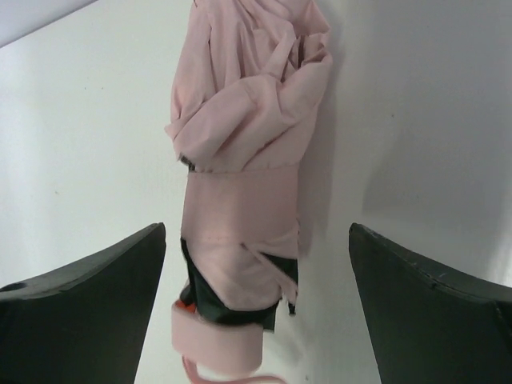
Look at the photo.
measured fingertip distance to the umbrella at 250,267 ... 0.023 meters
